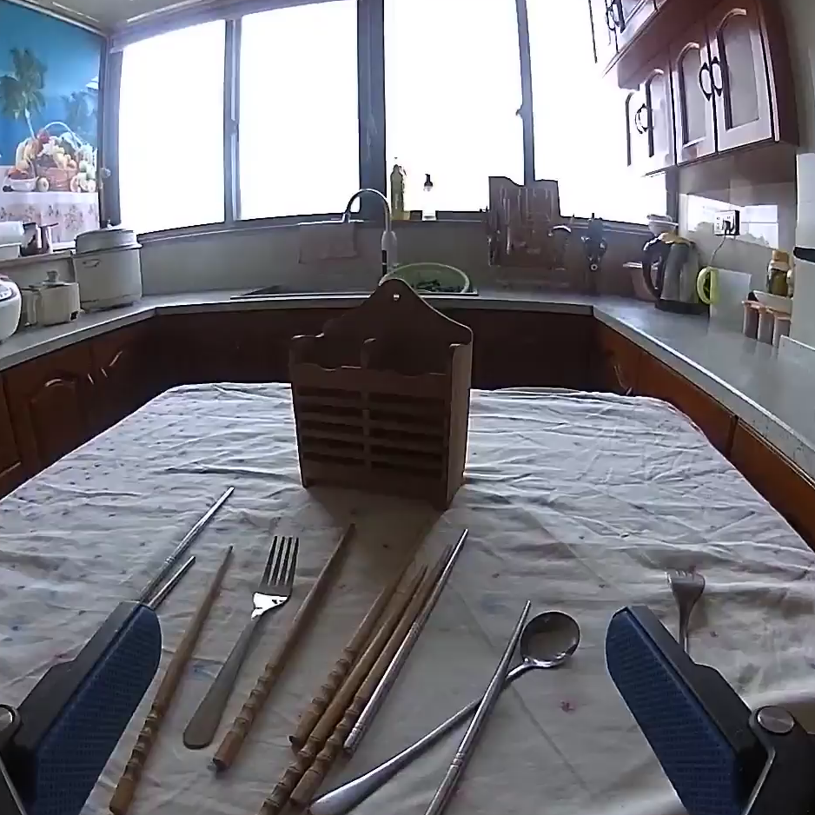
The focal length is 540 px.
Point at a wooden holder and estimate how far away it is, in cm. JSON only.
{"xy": [380, 386], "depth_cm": 43.5}
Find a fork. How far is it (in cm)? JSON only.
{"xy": [274, 590], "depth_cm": 34.5}
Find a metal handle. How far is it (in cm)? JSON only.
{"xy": [207, 715], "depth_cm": 24.3}
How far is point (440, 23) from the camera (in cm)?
178.6
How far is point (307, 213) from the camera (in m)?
2.181
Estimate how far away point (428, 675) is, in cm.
27.4
